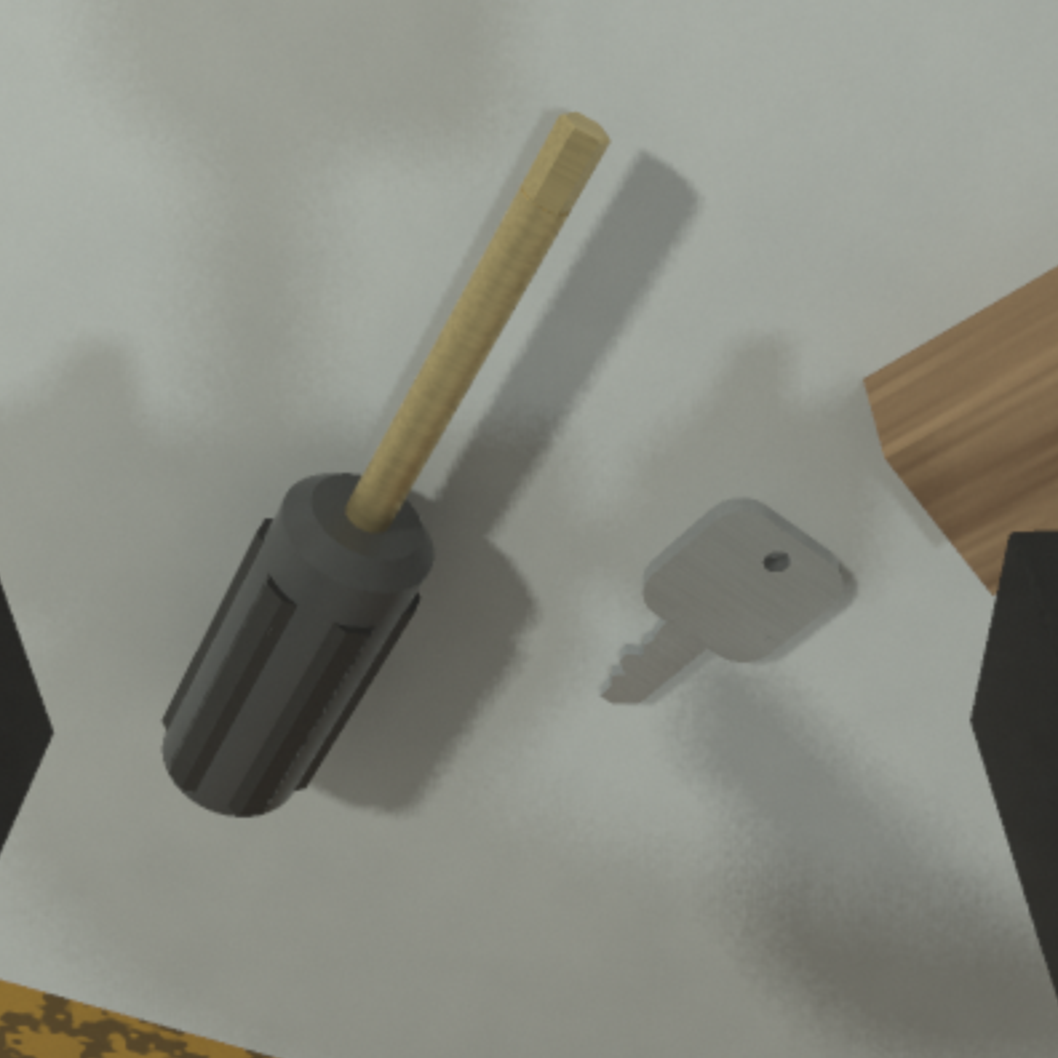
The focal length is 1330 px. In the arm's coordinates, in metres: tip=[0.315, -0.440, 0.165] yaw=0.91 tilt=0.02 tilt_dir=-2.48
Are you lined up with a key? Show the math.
Key: at (725, 594)
Going straight down, the gripper lands at: (550, 228)
Gap right in the picture ≈ 0.024 m
Gap up in the picture ≈ -0.059 m
Picture right, in the arm's axes = (cos(yaw), sin(yaw)) = (cos(0.91), sin(0.91)) = (0.614, 0.790)
Picture up, in the arm's axes = (-sin(yaw), cos(yaw)) = (-0.790, 0.614)
Move = gap right × picture right + gap up × picture up = 0.024 × (0.614, 0.790) + (-0.059) × (-0.790, 0.614) = (0.061, -0.017) m
New position = tip + move = (0.315, -0.440) + (0.061, -0.017) = (0.376, -0.457) m
Distance to move = √(0.061² + (-0.017)²) = 0.063 m
Lined up (within 0.02 m)? 0.063 ≥ 0.02, so no
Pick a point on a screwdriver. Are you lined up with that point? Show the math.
Screwdriver: at (351, 546)
Going straight down, the gripper lands at: (550, 228)
Gap right in the picture ≈ -0.026 m
Gap up in the picture ≈ -0.035 m
Picture right, in the arm's axes = (cos(yaw), sin(yaw)) = (cos(0.91), sin(0.91)) = (0.614, 0.790)
Picture up, in the arm's axes = (-sin(yaw), cos(yaw)) = (-0.790, 0.614)
Move = gap right × picture right + gap up × picture up = -0.026 × (0.614, 0.790) + (-0.035) × (-0.790, 0.614) = (0.012, -0.042) m
New position = tip + move = (0.315, -0.440) + (0.012, -0.042) = (0.327, -0.482) m
Distance to move = √(0.012² + (-0.042)²) = 0.044 m
Lined up (within 0.02 m)? 0.044 ≥ 0.02, so no
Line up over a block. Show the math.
Block: at (1056, 412)
Going straight down, the gripper lands at: (550, 228)
Gap right in the picture ≈ 0.061 m
Gap up in the picture ≈ -0.016 m
Picture right, in the arm's axes = (cos(yaw), sin(yaw)) = (cos(0.91), sin(0.91)) = (0.614, 0.790)
Picture up, in the arm's axes = (-sin(yaw), cos(yaw)) = (-0.790, 0.614)
Move = gap right × picture right + gap up × picture up = 0.061 × (0.614, 0.790) + (-0.016) × (-0.790, 0.614) = (0.050, 0.038) m
New position = tip + move = (0.315, -0.440) + (0.050, 0.038) = (0.365, -0.402) m
Distance to move = √(0.050² + 0.038²) = 0.063 m
Lined up before the move (within 0.02 m)? 0.063 ≥ 0.02, so no
